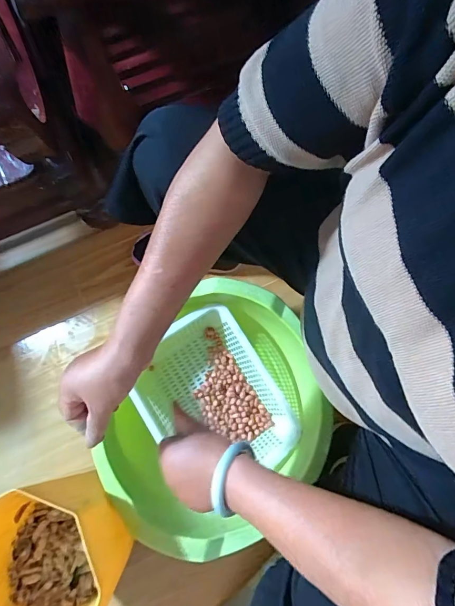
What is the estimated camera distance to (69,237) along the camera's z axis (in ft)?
2.884

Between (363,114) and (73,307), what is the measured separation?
76.0cm

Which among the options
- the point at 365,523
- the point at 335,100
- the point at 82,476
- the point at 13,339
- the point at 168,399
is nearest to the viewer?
the point at 335,100

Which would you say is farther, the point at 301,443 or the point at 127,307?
the point at 301,443

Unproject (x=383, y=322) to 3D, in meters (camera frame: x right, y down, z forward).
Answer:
(0.110, 0.011, 0.253)

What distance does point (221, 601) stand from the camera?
0.723 m

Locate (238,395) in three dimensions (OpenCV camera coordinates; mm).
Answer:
(25, 170, 745)

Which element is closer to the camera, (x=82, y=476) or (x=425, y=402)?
(x=425, y=402)

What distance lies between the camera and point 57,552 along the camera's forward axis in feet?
2.077

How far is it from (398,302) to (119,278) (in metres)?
0.704

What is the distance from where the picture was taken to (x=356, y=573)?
1.008 ft

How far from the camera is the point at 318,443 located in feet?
1.947

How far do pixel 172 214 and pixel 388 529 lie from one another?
1.043 feet

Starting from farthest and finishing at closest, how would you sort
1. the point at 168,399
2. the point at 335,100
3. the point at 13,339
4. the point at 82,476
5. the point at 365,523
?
the point at 13,339 → the point at 168,399 → the point at 82,476 → the point at 365,523 → the point at 335,100

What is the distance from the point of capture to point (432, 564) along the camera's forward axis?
0.960 feet

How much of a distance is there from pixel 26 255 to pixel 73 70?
47.5 cm

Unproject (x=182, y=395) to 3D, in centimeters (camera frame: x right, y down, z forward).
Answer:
(-8.4, 16.7, 74.1)

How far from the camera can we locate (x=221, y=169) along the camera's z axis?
302 millimetres

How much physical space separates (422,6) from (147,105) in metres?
0.701

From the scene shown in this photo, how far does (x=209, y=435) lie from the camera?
46.2 centimetres

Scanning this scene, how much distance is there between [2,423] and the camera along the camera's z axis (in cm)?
78.2

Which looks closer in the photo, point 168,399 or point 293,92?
point 293,92

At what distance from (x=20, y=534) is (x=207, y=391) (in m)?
0.353
